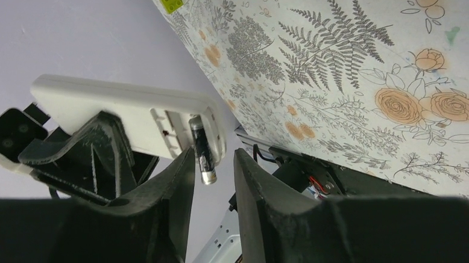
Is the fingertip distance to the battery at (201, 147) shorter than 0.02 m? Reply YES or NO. YES
